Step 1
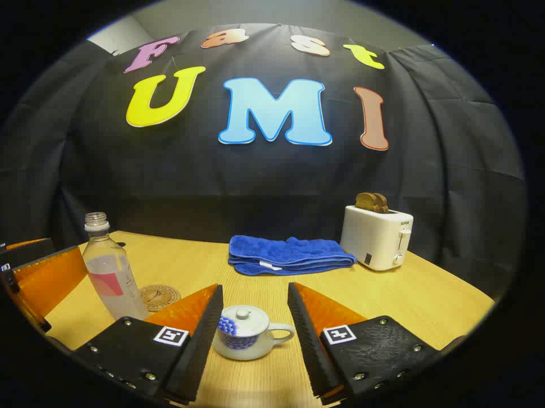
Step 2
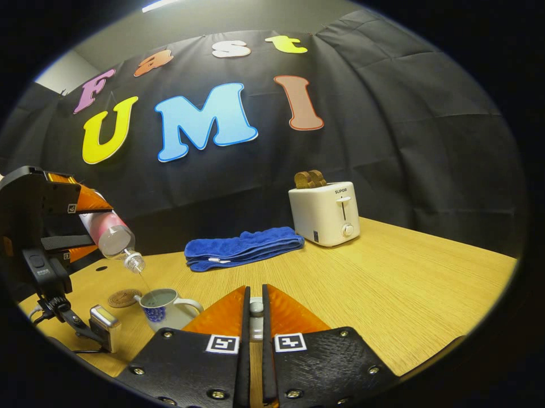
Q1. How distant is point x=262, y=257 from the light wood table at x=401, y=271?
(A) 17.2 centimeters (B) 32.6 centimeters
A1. B

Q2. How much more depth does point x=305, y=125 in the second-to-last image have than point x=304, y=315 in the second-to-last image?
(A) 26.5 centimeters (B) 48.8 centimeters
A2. B

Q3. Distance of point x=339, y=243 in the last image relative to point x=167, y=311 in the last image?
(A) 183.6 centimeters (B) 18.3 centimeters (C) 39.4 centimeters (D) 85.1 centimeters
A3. C

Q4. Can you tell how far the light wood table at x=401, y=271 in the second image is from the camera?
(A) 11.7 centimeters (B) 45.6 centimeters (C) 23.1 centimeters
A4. C

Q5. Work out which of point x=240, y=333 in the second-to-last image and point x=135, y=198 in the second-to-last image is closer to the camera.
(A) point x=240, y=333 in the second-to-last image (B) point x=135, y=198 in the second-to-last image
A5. A

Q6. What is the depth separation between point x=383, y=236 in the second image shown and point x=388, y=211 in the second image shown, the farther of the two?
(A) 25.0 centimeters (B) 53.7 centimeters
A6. A

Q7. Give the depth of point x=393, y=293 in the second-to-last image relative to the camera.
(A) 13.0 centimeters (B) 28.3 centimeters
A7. B

